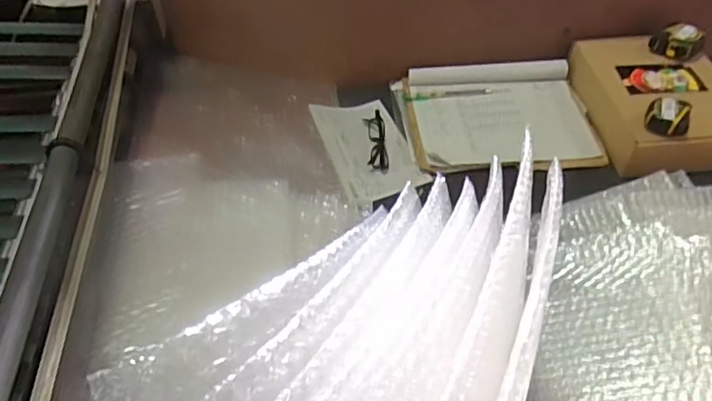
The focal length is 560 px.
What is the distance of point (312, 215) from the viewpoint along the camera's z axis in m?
0.707

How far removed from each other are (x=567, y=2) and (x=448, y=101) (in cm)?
27.5

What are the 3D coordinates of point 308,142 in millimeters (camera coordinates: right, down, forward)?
(-76, -91, 886)

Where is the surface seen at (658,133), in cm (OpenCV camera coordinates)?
(43.9, -9.7, 81.4)

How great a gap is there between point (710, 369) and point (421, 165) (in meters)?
0.467

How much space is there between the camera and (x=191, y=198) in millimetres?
642

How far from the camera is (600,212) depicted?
0.758 meters

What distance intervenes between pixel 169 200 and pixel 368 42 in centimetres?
52.3

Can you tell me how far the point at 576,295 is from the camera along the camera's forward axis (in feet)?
2.180

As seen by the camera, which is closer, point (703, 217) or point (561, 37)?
point (703, 217)

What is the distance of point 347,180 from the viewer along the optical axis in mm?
860

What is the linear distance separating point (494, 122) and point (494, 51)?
0.579ft

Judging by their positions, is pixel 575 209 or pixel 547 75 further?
pixel 547 75

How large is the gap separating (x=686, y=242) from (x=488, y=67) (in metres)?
0.477

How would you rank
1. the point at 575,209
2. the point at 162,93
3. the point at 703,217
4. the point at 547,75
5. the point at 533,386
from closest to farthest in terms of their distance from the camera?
the point at 533,386, the point at 703,217, the point at 575,209, the point at 162,93, the point at 547,75

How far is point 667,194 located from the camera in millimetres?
762

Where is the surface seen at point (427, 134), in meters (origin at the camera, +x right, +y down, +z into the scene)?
(0.118, -0.108, 0.919)

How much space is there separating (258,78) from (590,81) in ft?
1.801

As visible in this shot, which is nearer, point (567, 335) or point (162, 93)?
point (567, 335)

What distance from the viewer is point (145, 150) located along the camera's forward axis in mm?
751

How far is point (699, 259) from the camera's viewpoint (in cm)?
64.0

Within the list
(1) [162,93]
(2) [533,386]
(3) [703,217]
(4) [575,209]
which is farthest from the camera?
(1) [162,93]

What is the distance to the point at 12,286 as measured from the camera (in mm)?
427
